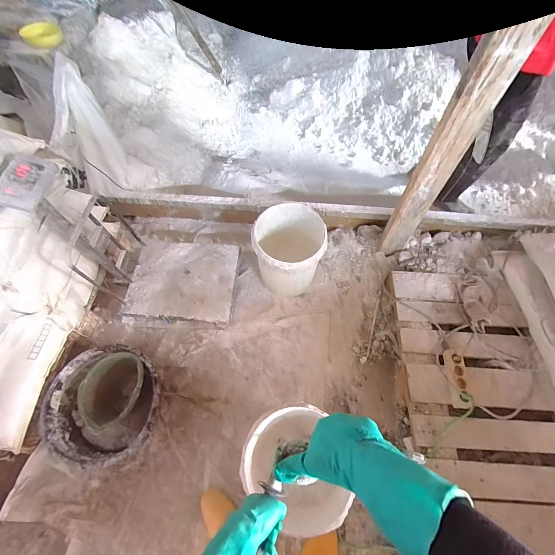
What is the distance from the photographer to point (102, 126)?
134.3 centimetres

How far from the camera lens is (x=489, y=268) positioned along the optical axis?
1397 millimetres

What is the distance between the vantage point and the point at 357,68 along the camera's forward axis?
6.810 ft

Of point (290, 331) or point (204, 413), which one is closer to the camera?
point (204, 413)

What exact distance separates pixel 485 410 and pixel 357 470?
944mm

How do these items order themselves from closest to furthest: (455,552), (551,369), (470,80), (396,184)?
(455,552) → (470,80) → (551,369) → (396,184)

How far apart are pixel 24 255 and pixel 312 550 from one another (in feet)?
4.836

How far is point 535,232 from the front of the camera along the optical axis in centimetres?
134.8

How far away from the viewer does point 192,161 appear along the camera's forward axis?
1790 millimetres

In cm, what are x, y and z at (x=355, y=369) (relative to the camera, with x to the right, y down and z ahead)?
(34.5, 40.8, 133.2)

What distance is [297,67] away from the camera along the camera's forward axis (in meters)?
2.307

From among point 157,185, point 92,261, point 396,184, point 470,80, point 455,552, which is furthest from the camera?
point 396,184

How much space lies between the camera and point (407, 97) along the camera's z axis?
6.451 ft

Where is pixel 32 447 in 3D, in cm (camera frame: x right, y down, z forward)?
(-94.7, 65.4, 115.5)

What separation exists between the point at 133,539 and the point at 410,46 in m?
2.980

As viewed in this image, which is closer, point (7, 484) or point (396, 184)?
point (7, 484)

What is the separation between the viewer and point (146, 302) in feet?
4.609

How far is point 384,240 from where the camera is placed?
1.481 meters

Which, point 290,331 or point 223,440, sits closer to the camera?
point 223,440

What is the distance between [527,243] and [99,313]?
2062 mm

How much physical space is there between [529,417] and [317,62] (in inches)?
97.02

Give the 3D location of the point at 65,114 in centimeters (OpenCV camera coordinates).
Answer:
(-88.2, -68.0, 124.8)

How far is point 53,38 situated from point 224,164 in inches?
35.72
